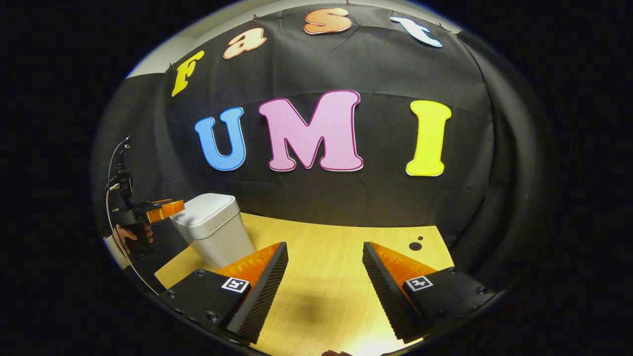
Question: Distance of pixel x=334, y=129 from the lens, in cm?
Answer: 55.7 centimetres.

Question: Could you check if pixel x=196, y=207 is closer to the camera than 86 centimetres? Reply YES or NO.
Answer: YES

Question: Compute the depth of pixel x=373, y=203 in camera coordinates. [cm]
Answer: 65.7 centimetres or so.

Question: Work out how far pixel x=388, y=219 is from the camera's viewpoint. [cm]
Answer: Close to 67.0 centimetres.

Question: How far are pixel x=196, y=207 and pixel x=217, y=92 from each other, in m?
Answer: Around 0.669 metres, point to point.

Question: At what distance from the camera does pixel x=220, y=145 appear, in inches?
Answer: Estimated at 28.9 inches.

